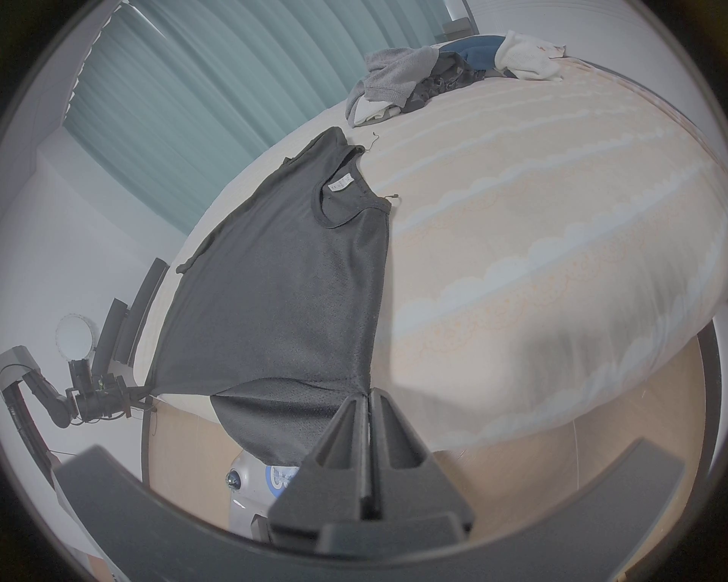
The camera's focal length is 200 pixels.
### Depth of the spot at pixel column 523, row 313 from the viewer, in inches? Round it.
Around 3 in

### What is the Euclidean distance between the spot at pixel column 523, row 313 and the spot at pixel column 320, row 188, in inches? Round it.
Around 10 in

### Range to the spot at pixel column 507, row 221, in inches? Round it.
Around 4 in

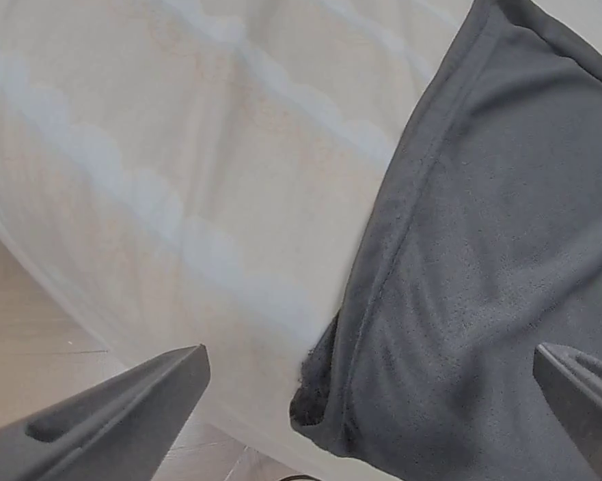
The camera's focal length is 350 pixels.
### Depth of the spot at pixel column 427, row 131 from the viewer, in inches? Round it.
Around 6 in

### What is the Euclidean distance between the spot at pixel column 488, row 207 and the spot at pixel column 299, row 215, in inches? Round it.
Around 4 in

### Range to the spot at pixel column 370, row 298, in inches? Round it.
Around 5 in

